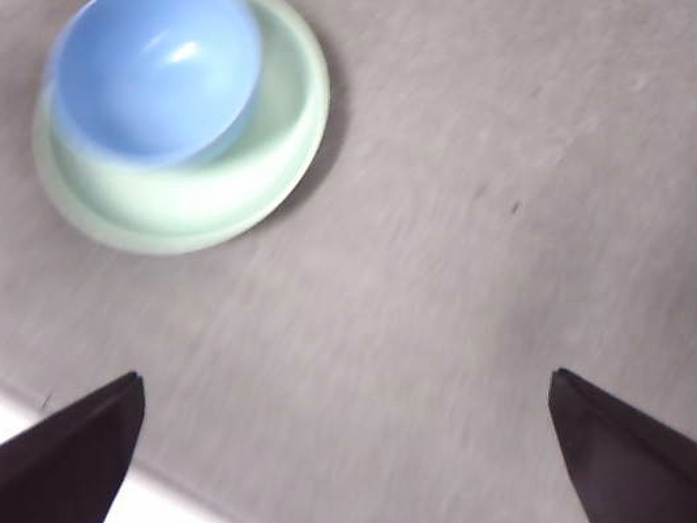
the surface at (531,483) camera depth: 34.3 centimeters
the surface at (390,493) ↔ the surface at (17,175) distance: 34.1 centimeters
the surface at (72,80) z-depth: 37.8 centimeters
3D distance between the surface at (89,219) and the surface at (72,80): 9.5 centimeters
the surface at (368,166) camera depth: 39.7 centimeters
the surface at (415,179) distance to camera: 39.1 centimeters
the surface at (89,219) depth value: 41.4 centimeters
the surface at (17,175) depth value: 42.8 centimeters
